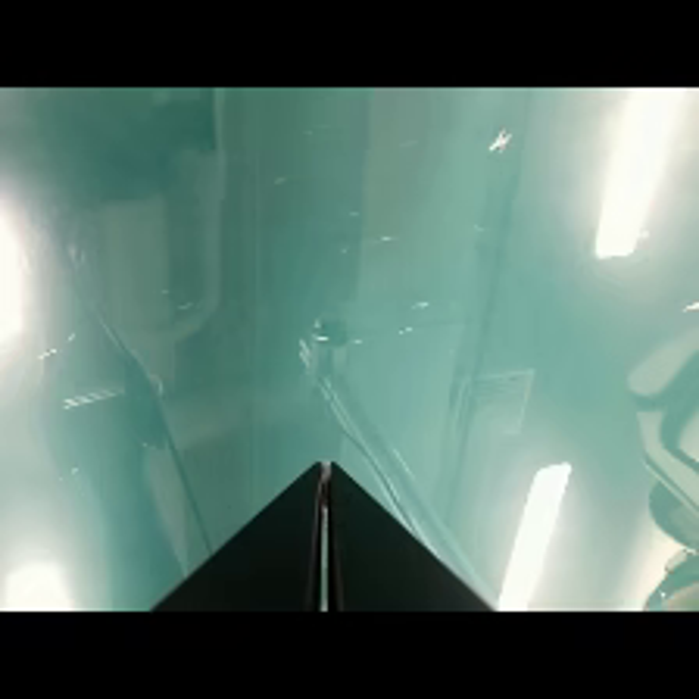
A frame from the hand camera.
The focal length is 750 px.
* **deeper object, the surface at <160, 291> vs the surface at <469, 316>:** the surface at <469, 316>
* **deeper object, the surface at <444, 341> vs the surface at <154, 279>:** the surface at <444, 341>
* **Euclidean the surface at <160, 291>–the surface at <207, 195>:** 3 centimetres
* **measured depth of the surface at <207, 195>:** 22 centimetres
